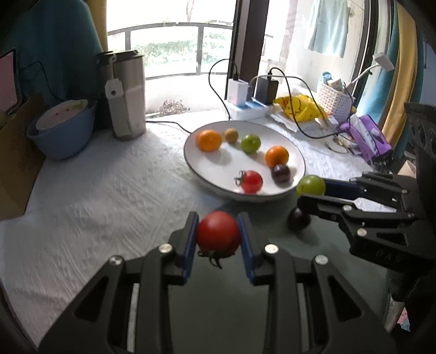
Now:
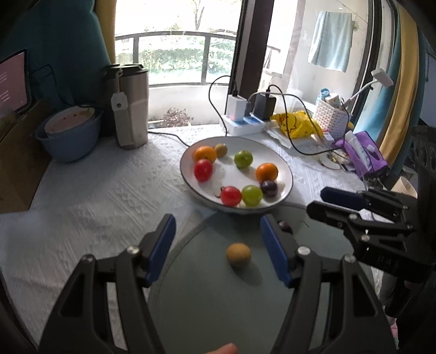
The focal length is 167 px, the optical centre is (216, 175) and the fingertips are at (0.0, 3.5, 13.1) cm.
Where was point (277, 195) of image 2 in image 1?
[290, 180]
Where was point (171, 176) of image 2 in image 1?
[174, 165]
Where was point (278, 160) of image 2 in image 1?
[287, 143]
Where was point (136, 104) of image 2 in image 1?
[132, 91]
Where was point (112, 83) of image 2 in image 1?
[106, 70]
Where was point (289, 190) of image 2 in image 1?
[302, 174]
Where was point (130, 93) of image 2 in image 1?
[125, 79]
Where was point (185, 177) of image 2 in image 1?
[191, 165]
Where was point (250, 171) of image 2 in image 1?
[259, 156]
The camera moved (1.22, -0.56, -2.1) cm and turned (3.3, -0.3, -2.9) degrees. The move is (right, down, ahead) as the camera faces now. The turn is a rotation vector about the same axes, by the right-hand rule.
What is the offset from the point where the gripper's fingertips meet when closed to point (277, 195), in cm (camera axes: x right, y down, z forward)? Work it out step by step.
Same point in image 1: (290, 180)
Lens distortion: too large to triangulate
Depth ≈ 23.3 cm
Right of the camera ≈ 9.0 cm
Down from the camera ≈ 2.9 cm
Offset = (right, down, depth) - fingertips = (9.0, 2.9, 23.3) - (0.0, 3.5, 13.1) = (9.0, -0.6, 10.2) cm
Between the fingers? no
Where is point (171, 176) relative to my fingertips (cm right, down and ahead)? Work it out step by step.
Same point in image 1: (174, 165)
Lens distortion: small
Corrected for the turn = (174, 165) rotated by (-3.3, 0.3, 2.9) degrees = (175, 173)
Disparity in x = 175 - 171 = 4 px, too small to triangulate
Depth ≈ 26.3 cm
Right of the camera ≈ -7.3 cm
Down from the camera ≈ 0.1 cm
Offset = (right, down, depth) - fingertips = (-7.3, 0.1, 26.3) - (0.0, 3.5, 13.1) = (-7.3, -3.4, 13.2) cm
Between the fingers? no
